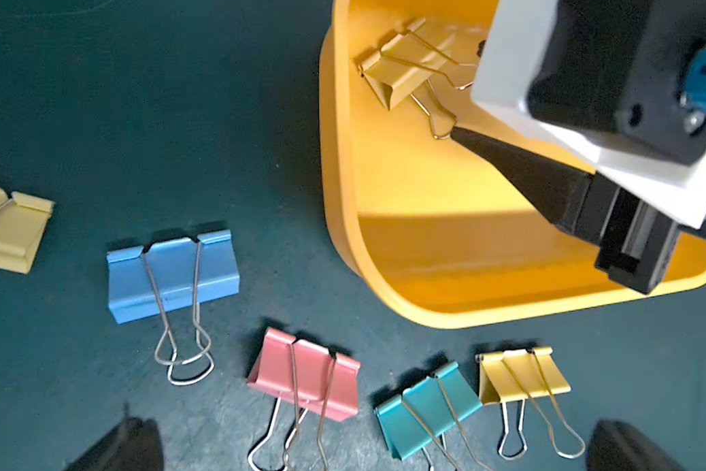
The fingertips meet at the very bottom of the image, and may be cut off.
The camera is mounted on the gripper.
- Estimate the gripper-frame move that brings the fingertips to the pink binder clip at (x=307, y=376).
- 3.2 centimetres left, 8.3 centimetres down, 9.3 centimetres forward
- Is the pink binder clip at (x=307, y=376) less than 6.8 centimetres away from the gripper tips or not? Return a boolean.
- False
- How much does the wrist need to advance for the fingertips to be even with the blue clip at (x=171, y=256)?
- 10.4 centimetres
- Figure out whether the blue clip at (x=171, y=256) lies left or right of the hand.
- Left
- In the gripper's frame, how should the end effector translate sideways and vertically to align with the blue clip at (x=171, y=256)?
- 8.9 centimetres left, 2.8 centimetres down
